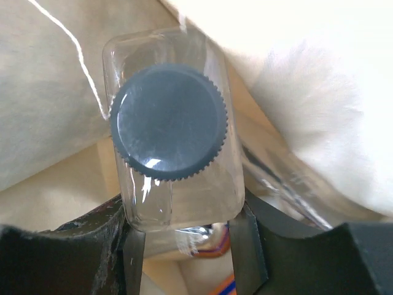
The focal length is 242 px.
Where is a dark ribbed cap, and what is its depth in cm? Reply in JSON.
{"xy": [169, 123], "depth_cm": 6.8}
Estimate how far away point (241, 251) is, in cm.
9.9
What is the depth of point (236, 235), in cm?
10.9
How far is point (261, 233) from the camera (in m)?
0.074
